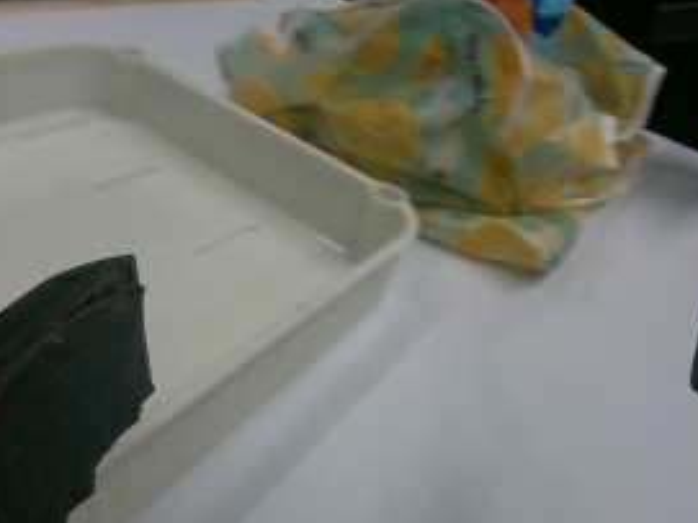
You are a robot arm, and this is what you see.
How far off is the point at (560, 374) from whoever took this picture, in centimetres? It's 22.2 cm away.
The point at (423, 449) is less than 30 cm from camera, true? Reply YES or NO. YES.
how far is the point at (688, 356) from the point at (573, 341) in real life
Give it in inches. My estimate is 2.3 in.
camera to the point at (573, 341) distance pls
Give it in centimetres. Roughly 24.0 cm.
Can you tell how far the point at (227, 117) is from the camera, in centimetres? I'd estimate 26.6 cm.
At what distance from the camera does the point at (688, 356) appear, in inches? About 9.7 in.
